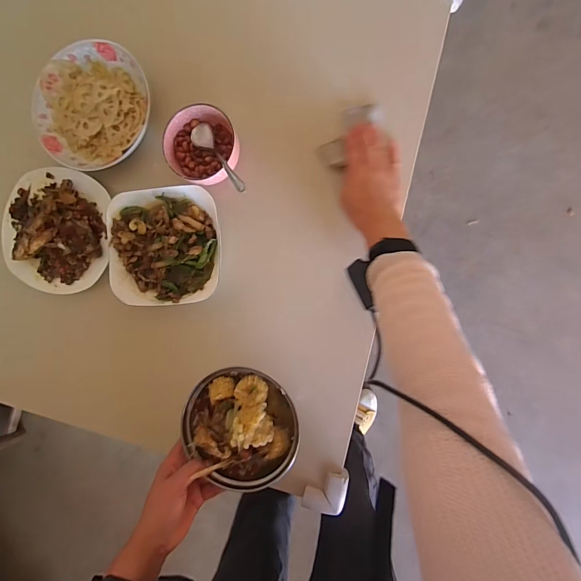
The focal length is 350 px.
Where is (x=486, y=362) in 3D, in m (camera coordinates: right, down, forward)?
(0.609, 0.225, 1.098)

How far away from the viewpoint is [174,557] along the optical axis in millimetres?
984

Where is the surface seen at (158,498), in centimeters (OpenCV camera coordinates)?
(-15.1, 23.8, 40.2)

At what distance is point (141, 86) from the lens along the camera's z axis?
55.0cm

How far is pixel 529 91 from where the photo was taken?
111.8cm

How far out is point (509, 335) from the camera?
1.110m

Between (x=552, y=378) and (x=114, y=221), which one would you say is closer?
(x=114, y=221)

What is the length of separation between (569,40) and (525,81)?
0.167 m

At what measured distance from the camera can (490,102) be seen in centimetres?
112.9

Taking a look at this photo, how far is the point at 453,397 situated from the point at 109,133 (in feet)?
1.932

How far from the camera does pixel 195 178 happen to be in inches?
20.72

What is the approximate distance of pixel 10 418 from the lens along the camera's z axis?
4.386ft

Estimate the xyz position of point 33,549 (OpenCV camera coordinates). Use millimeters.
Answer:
(-1095, 1103, 1505)

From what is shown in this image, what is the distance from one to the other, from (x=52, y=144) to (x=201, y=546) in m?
1.087

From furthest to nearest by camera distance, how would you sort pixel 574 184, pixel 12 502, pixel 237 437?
pixel 12 502
pixel 574 184
pixel 237 437

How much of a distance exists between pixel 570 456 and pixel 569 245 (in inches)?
25.86

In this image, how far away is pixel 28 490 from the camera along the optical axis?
4.709ft

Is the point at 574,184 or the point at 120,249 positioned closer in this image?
the point at 120,249

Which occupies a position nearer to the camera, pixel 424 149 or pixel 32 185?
pixel 32 185

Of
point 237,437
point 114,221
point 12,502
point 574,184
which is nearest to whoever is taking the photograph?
point 237,437

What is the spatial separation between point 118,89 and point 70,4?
0.378 metres

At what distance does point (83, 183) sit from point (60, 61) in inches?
7.35

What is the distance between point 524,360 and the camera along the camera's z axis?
43.93 inches
